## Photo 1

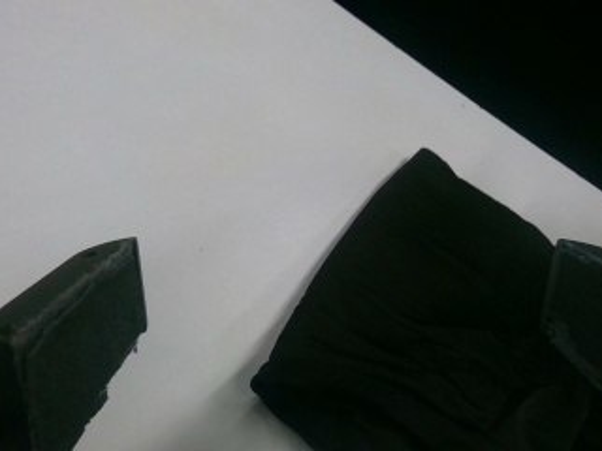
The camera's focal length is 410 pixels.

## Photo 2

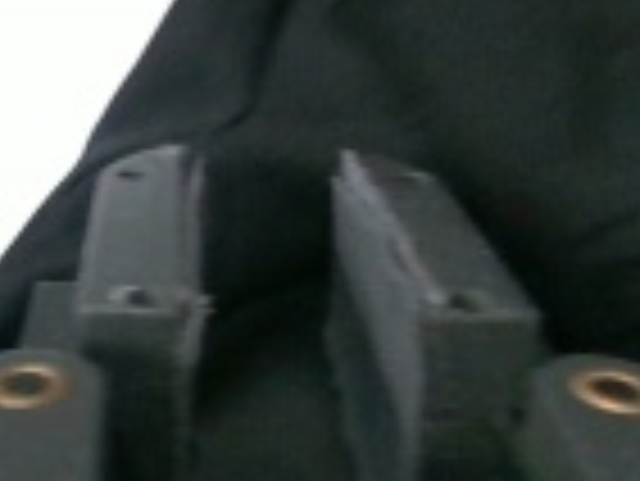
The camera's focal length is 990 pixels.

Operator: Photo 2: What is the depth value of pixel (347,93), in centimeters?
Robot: About 14.3 cm
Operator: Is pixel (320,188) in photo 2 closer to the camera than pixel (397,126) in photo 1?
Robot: Yes
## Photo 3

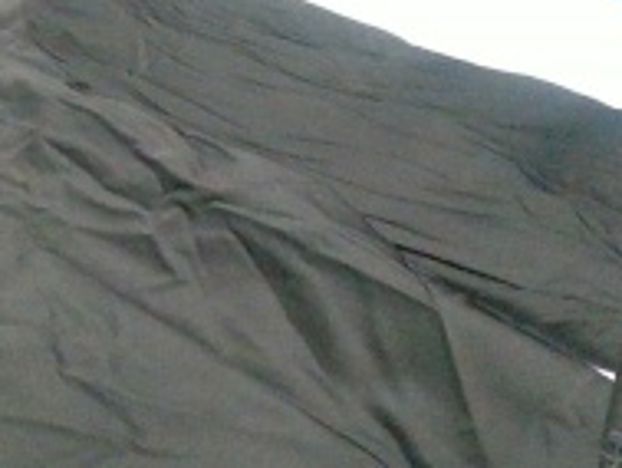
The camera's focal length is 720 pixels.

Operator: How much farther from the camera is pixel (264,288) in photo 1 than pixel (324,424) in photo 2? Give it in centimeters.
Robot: 6.1 cm
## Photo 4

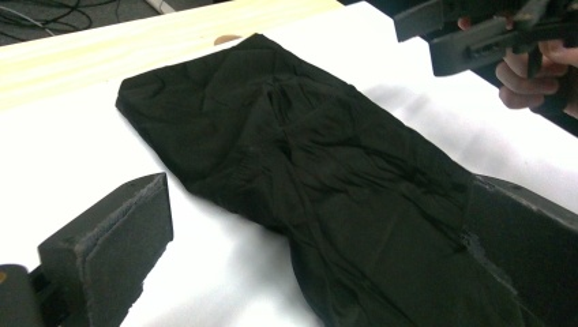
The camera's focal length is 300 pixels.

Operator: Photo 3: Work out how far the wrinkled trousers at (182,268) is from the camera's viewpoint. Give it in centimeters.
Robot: About 22.2 cm
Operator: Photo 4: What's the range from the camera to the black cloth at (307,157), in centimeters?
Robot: About 21.8 cm
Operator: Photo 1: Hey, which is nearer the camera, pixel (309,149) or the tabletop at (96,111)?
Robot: The tabletop at (96,111)
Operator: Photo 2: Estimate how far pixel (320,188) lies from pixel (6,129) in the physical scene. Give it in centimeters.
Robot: About 7.5 cm
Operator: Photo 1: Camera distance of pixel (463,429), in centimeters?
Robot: About 16.0 cm
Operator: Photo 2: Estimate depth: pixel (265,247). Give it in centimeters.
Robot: About 13.2 cm
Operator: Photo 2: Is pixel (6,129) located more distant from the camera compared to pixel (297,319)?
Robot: Yes
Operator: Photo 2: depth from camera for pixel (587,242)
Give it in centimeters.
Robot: About 13.4 cm
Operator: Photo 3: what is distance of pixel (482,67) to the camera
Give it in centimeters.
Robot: About 39.5 cm
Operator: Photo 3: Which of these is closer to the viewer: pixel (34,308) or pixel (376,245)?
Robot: Pixel (34,308)
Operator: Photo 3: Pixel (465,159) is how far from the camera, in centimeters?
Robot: About 31.3 cm
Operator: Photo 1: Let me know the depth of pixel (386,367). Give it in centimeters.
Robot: About 16.7 cm
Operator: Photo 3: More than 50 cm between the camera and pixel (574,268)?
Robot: No
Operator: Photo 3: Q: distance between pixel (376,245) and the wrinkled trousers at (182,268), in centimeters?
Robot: About 6.8 cm
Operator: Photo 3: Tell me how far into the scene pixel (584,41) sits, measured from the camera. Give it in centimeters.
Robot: About 45.9 cm
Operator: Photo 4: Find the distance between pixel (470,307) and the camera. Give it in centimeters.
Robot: About 18.8 cm
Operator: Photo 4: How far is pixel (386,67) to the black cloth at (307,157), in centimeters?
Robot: About 19.9 cm
